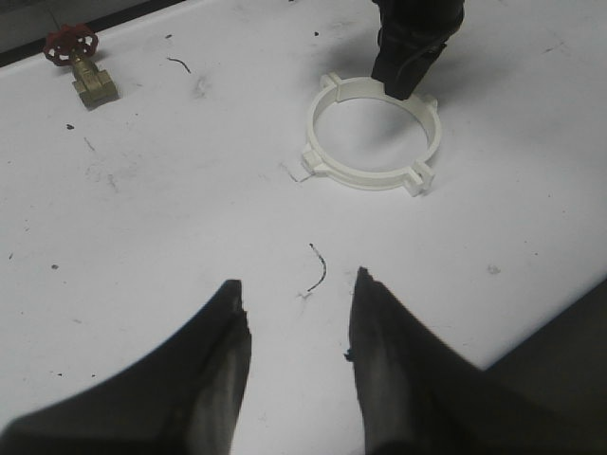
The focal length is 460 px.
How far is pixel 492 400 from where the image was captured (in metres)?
0.07

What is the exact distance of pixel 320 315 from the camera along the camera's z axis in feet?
1.16

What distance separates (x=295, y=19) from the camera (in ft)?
1.72

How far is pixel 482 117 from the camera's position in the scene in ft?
1.49

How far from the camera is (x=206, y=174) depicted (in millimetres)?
419

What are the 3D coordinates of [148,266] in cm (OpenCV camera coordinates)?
(-12.5, 4.8, 37.4)

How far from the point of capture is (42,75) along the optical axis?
0.47 metres

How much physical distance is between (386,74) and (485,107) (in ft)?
0.42

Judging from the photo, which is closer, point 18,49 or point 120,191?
point 120,191

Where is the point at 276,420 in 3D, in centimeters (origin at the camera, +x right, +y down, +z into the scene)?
(-1.9, 14.5, 31.8)

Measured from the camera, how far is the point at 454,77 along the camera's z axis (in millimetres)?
480

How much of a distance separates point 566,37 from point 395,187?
27.9cm

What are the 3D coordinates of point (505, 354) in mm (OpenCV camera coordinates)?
(147, 107, 341)

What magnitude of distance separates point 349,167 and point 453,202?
9.6cm

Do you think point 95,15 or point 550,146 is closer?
point 550,146

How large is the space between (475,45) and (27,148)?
0.46 metres

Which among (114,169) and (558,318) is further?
(114,169)

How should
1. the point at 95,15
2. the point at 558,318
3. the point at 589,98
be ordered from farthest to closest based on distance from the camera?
the point at 95,15 > the point at 589,98 > the point at 558,318

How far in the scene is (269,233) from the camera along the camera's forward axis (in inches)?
15.33

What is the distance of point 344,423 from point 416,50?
271 millimetres

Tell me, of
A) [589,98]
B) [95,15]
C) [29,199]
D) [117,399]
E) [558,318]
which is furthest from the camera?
[95,15]

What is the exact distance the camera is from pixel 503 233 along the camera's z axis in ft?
1.28

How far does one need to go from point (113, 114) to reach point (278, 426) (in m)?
0.32
